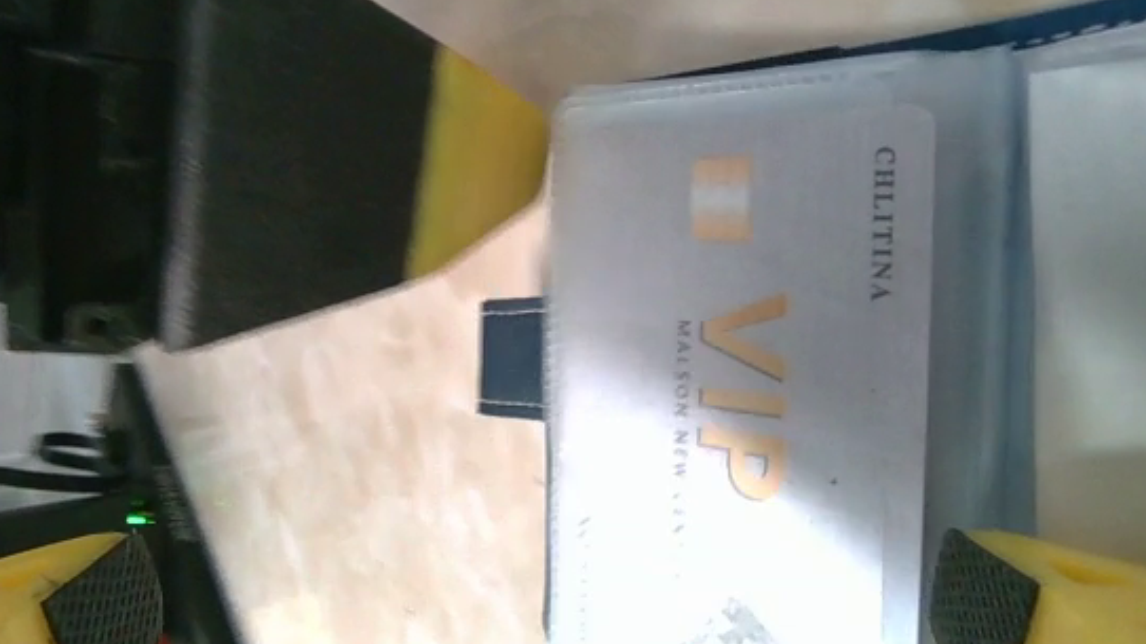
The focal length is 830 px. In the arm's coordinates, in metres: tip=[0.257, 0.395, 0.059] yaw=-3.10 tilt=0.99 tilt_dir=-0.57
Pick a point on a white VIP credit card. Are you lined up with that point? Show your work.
White VIP credit card: pixel (737, 338)
Where the gripper would land if lowered straight down: (704, 534)
Gap right in the image ≈ 0.006 m
Gap up in the image ≈ 0.027 m
Image right, in the arm's axes = (cos(yaw), sin(yaw)) = (cos(-3.10), sin(-3.10)) = (-0.999, -0.042)
Image up, in the arm's axes = (-sin(yaw), cos(yaw)) = (0.042, -0.999)
Move = gap right · image right + gap up · image up = 0.006 · (-0.999, -0.042) + 0.027 · (0.042, -0.999) = (-0.005, -0.027) m
New position = tip + move = (0.257, 0.395) + (-0.005, -0.027) = (0.252, 0.368) m
Length of the move = √((-0.005)² + (-0.027)²) = 0.027 m
Lined up (within 0.02 m)? 0.027 ≥ 0.02, so no
